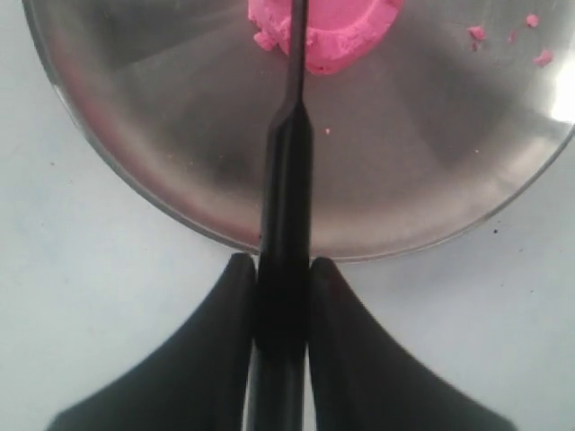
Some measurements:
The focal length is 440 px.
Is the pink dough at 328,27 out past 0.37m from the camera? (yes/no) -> no
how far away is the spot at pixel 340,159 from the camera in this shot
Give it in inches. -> 8.0in
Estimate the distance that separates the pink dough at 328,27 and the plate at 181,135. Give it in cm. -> 7.9cm
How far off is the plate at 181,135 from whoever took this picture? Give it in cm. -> 19.6cm
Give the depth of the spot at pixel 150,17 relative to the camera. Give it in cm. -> 19.4cm
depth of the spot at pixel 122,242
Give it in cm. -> 20.8cm
